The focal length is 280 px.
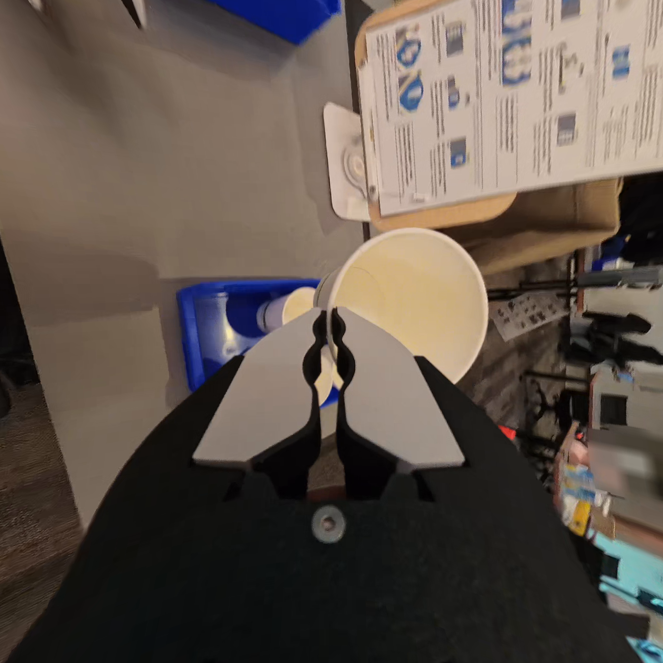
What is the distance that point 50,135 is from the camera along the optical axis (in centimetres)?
31.7

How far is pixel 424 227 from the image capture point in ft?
1.59

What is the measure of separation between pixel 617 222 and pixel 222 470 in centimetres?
155.2

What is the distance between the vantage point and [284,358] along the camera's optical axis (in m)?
0.09

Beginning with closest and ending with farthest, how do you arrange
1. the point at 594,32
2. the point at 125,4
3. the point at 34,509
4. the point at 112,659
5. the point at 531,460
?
1. the point at 112,659
2. the point at 125,4
3. the point at 594,32
4. the point at 34,509
5. the point at 531,460

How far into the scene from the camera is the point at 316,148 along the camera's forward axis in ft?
1.84

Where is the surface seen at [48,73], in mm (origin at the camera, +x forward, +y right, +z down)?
(313, -318, -290)

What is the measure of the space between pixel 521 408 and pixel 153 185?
4.75 metres

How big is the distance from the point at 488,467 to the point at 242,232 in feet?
1.60

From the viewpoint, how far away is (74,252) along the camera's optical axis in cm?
33.5

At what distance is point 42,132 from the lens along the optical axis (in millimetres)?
312

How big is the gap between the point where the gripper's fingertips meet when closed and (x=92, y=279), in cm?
36.3

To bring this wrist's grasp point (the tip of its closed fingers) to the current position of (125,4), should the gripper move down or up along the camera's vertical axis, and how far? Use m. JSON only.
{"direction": "up", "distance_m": 0.293}

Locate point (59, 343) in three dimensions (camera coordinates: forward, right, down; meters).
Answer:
(0.329, -0.322, 0.014)

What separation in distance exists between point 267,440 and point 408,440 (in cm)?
3.4

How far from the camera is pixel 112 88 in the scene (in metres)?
0.35

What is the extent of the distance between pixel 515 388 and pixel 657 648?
354.5cm

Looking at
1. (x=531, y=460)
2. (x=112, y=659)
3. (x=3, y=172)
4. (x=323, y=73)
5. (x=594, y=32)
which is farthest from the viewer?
(x=531, y=460)

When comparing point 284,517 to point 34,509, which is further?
point 34,509

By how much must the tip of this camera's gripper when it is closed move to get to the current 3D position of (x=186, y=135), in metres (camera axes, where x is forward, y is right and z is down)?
(0.263, -0.211, -0.277)

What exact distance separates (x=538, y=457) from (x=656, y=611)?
6.026ft

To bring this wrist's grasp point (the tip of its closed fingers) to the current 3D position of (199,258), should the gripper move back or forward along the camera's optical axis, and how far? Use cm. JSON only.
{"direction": "forward", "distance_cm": 28.3}

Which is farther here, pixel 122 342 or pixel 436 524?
pixel 122 342

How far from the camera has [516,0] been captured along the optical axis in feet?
1.28

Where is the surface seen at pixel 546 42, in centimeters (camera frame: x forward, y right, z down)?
(39.1, 30.2, -40.6)

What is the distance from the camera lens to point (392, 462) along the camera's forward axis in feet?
0.21
